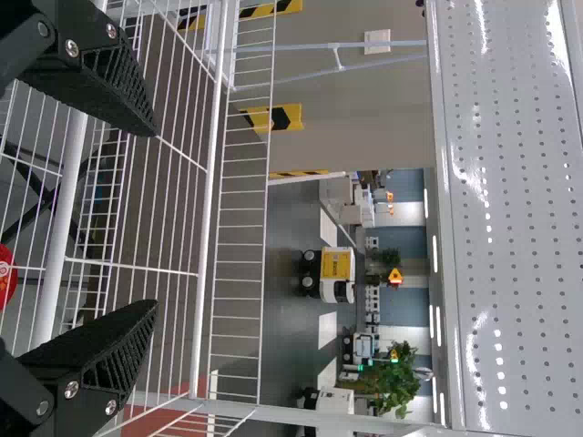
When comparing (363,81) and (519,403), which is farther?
(363,81)

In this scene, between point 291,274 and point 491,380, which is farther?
point 291,274

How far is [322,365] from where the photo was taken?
234.31 inches

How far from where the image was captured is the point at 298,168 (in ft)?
7.63

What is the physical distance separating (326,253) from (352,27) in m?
3.44

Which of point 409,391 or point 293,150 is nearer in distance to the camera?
point 293,150

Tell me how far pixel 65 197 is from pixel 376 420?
0.44 m

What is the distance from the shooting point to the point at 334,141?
1911 millimetres

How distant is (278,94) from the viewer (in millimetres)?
1763

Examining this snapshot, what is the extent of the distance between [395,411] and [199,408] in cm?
815.8

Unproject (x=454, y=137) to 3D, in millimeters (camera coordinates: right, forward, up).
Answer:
(218, 493, 109)

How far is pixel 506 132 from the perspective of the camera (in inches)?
18.85

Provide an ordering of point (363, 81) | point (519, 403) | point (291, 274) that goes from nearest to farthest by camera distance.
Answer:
point (519, 403), point (363, 81), point (291, 274)

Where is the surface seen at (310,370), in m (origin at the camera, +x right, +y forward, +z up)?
(0.211, 5.196, -2.253)

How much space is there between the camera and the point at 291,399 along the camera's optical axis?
4339mm

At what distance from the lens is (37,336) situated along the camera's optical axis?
0.30m

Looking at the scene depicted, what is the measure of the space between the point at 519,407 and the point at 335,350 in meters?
7.07

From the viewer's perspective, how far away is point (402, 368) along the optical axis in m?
7.77

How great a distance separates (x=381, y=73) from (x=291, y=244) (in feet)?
10.67

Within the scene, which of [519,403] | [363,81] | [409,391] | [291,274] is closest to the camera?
[519,403]

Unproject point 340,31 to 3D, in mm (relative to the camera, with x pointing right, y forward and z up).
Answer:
(218, 1744, 907)

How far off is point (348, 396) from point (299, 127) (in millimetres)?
3684

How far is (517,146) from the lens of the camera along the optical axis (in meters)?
0.47
